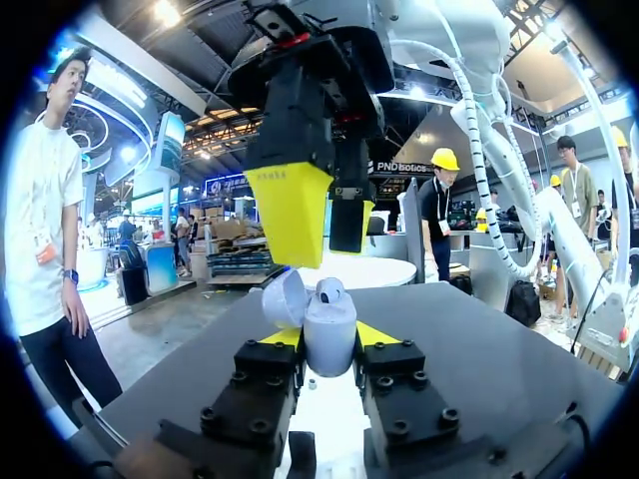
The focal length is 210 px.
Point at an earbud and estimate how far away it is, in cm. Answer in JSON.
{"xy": [329, 289], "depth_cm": 10.2}
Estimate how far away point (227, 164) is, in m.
5.437
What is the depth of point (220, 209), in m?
5.051
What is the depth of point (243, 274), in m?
2.875
